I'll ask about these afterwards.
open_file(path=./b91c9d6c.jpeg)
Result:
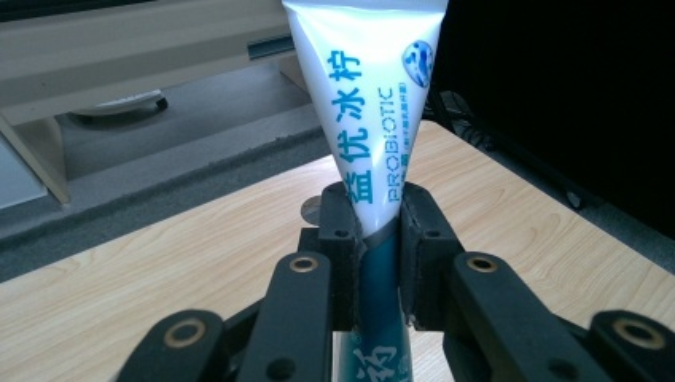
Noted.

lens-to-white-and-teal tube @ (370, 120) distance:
7.9 cm
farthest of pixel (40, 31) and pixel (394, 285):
Pixel (40, 31)
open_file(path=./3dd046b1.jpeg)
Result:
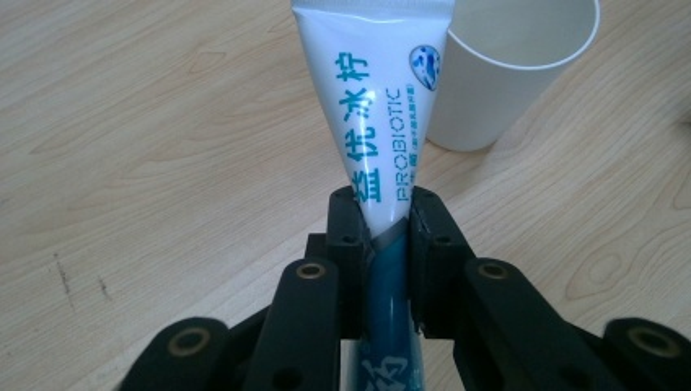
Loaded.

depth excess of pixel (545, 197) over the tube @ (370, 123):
14.9 cm
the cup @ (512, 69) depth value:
15.3 cm
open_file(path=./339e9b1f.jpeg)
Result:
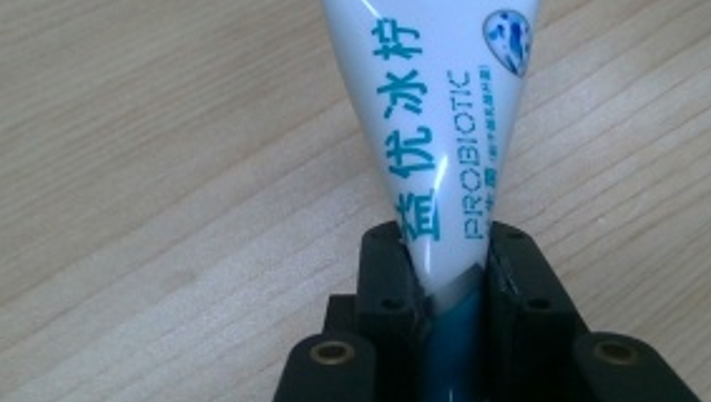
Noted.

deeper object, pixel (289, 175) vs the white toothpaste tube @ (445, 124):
Pixel (289, 175)
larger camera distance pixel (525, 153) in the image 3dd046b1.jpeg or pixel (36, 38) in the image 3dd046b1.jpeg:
Pixel (36, 38) in the image 3dd046b1.jpeg
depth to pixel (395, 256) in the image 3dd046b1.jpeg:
8.7 cm
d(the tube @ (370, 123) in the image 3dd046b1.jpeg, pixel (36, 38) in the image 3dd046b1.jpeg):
34.0 cm
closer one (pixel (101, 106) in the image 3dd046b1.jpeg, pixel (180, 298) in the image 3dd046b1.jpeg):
Pixel (180, 298) in the image 3dd046b1.jpeg
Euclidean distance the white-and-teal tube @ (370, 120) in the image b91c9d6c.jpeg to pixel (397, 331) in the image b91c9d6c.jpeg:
5.1 cm
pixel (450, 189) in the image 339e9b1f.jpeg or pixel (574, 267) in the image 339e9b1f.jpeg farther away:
Pixel (574, 267) in the image 339e9b1f.jpeg
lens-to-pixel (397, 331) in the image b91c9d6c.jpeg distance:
8.4 cm
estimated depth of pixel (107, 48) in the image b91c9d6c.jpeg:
109.5 cm
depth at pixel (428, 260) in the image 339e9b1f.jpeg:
8.8 cm
